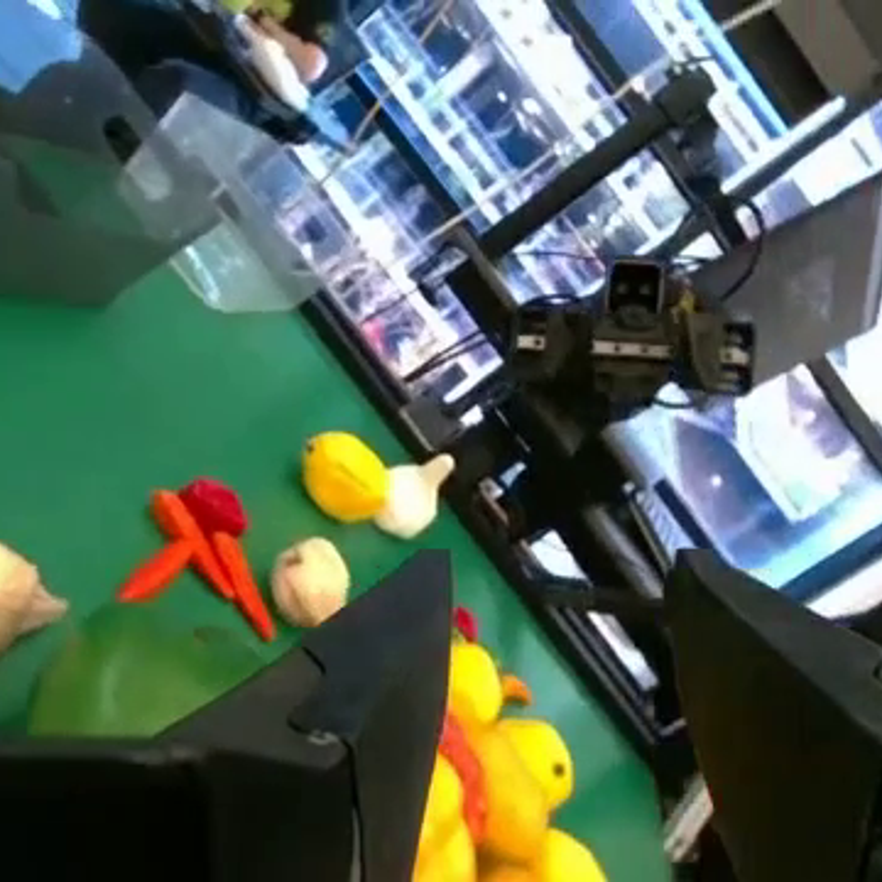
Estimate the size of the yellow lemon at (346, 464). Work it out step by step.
True span ≈ 5.6 cm
Edges: (346, 434), (346, 520)
Apparent span = 520 - 434 = 86 px
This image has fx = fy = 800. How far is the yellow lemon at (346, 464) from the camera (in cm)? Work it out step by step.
Depth = focal length × true span / apparent span = 800 × 5.6 / 86 = 52.1 cm
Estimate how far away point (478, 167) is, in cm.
327.0
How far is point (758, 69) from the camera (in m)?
3.000
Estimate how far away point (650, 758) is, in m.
0.783
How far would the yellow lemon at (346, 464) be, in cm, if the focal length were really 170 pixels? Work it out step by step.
Depth = focal length × true span / apparent span = 170 × 5.6 / 86 = 11.1 cm
